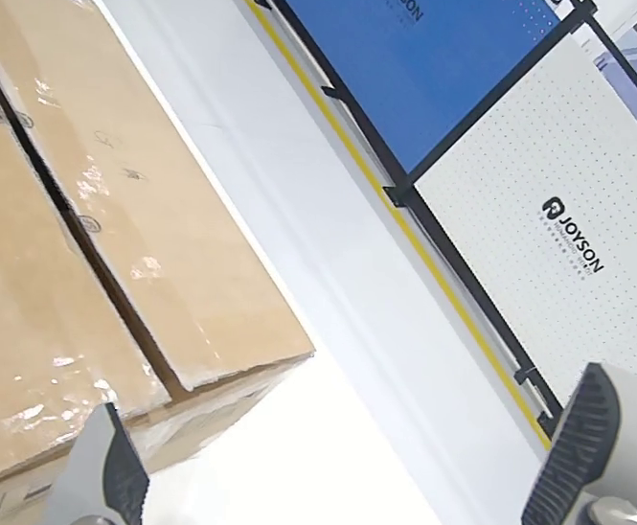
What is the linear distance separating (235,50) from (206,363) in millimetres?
2327

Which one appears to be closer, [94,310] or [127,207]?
[94,310]

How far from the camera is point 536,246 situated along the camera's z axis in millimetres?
2151

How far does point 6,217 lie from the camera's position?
200mm

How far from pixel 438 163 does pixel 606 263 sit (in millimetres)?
958

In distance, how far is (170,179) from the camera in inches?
11.67

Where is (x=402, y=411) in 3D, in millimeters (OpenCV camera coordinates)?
(270, 523, 1499)

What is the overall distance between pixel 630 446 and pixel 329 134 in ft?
7.966

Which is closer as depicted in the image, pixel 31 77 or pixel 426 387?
pixel 31 77

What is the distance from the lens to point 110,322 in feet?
0.653

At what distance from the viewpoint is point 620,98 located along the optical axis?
1.909 meters

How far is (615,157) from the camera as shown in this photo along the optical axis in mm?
1922

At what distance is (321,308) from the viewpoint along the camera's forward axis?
1.564m

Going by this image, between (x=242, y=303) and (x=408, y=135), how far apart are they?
241.5 cm

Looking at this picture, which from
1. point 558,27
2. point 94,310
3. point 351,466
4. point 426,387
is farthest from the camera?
point 558,27

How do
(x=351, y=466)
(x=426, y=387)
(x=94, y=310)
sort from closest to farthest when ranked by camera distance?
(x=94, y=310) → (x=351, y=466) → (x=426, y=387)

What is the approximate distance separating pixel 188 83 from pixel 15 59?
68.56 inches

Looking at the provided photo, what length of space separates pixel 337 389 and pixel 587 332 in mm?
1957

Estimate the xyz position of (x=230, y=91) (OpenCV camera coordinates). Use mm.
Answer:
(-369, -666, 2056)

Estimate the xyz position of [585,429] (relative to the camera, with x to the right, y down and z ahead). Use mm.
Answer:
(51, 32, 80)

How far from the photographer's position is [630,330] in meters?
1.901

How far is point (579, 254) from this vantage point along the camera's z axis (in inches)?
80.01

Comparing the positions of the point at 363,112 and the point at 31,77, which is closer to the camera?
the point at 31,77
